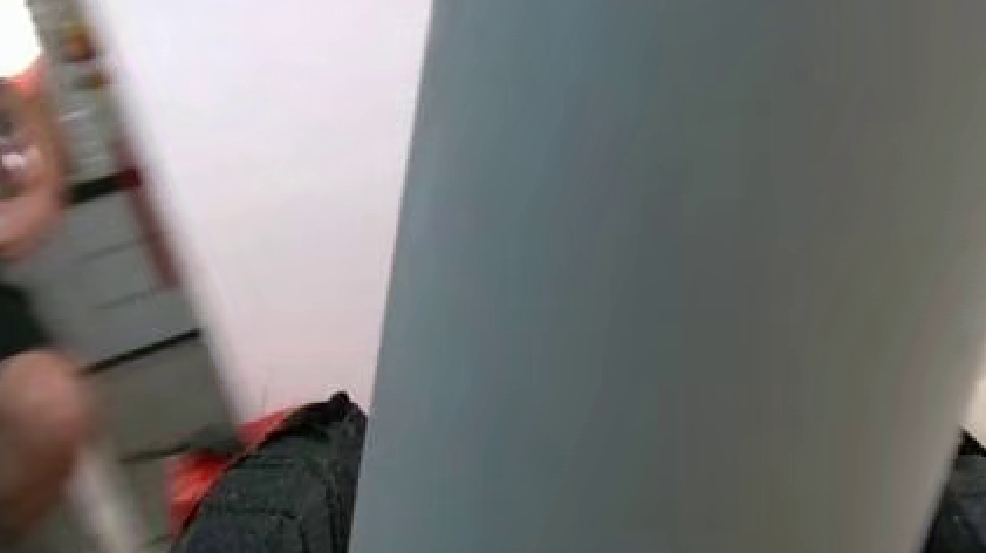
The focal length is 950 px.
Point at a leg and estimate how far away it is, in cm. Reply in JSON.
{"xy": [745, 301], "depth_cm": 5.5}
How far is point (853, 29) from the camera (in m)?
0.054
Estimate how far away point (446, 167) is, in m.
0.061
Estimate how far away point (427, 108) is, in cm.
6.3
